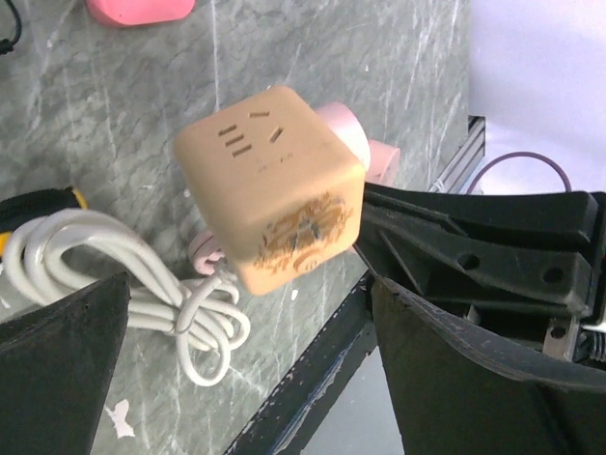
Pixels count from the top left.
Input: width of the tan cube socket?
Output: approximately 0.056 meters
